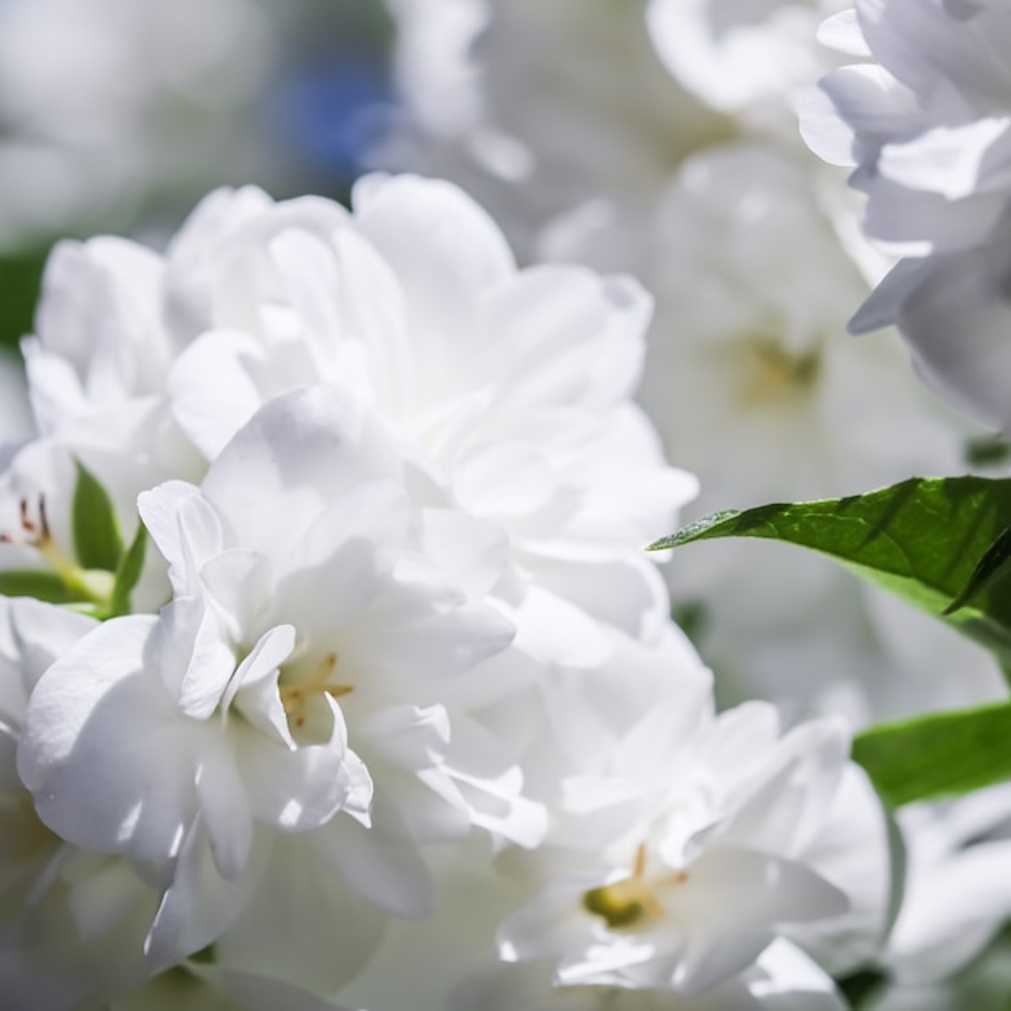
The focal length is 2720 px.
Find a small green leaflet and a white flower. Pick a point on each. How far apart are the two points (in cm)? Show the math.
Small green leaflet: at (94, 524), depth ≈ 19.2 cm
White flower: at (281, 693), depth ≈ 17.8 cm
Offset across the image ≈ 1.8 cm
Depth offset = 19.2 - 17.8 = 1.4 cm
Straight-line distance = √(offset across the image² + depth offset²) = √(1.8² + 1.4²) = 2.3 cm
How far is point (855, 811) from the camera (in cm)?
19.6
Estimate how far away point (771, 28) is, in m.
0.254
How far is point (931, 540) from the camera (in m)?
0.178
